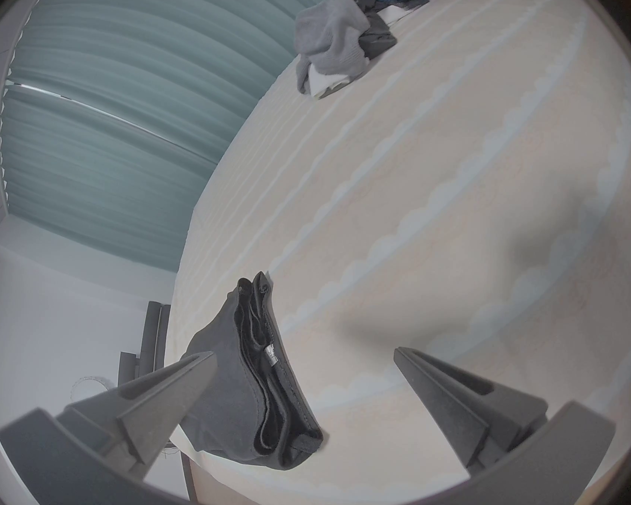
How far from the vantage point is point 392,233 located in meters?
0.132

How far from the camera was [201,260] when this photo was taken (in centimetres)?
52.2

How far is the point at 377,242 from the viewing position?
0.139 meters

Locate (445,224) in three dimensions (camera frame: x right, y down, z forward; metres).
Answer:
(0.081, -0.017, 0.107)

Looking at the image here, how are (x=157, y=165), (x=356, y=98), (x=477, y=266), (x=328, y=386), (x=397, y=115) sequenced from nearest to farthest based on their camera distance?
(x=477, y=266), (x=328, y=386), (x=397, y=115), (x=356, y=98), (x=157, y=165)

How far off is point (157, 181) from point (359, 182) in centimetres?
184.3

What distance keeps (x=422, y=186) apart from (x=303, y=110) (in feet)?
1.048

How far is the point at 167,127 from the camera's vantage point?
1.004 m

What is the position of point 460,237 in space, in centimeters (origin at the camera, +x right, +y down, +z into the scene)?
(8.5, -0.9, 9.9)

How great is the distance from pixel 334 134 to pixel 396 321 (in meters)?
0.223

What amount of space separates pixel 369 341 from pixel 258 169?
399mm

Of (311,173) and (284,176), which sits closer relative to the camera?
(311,173)

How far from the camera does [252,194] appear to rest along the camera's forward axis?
364 mm

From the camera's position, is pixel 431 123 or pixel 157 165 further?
pixel 157 165

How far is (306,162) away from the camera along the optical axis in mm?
249

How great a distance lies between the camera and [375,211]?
0.148m

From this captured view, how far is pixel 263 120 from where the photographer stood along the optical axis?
56.9 centimetres

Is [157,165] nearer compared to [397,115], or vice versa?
[397,115]

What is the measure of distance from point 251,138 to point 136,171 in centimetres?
137.7

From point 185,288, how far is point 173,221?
57.36 inches

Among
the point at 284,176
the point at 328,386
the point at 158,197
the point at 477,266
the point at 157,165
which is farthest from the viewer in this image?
the point at 158,197

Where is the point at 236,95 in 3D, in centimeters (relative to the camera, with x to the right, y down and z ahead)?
(-52.1, -108.0, 103.0)

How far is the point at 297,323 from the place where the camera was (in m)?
0.168
